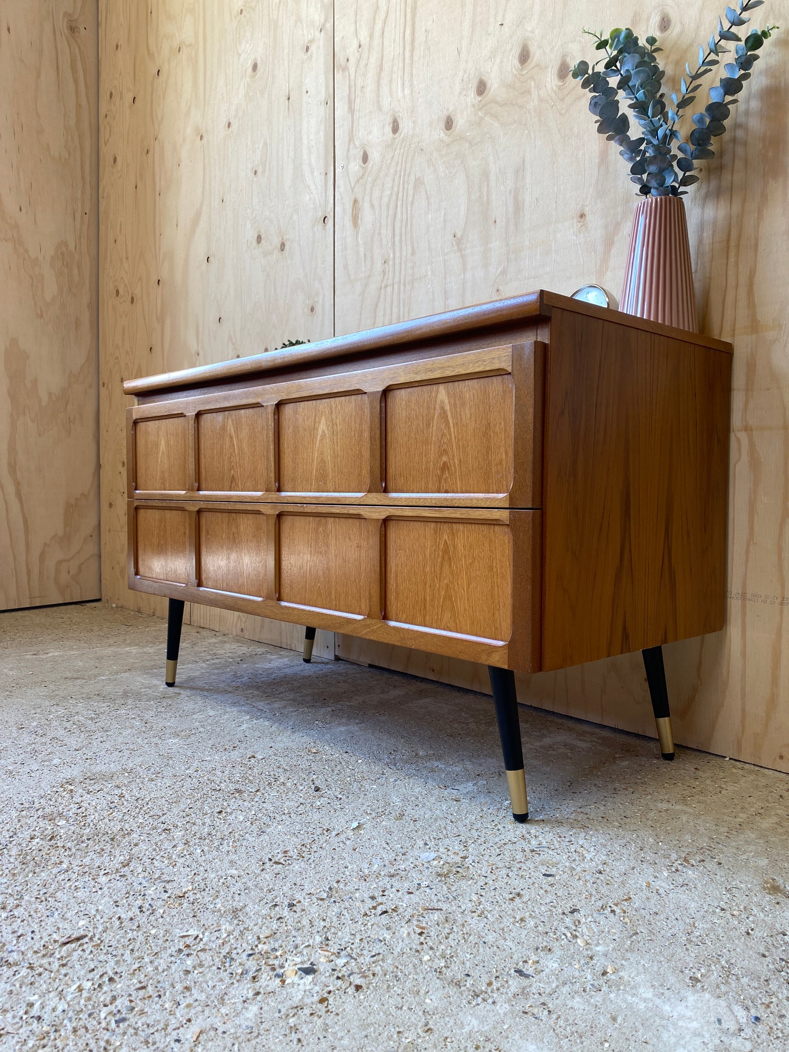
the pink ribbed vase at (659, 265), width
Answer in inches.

I'd say 4.0in.

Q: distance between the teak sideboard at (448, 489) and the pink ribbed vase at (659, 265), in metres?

I get 0.511m.

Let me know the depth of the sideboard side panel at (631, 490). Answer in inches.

Somewhere near 61.8in.

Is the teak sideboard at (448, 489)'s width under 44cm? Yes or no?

No

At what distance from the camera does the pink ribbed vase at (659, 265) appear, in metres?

About 1.687m.

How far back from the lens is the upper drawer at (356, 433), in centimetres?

I'd say 168.1cm.

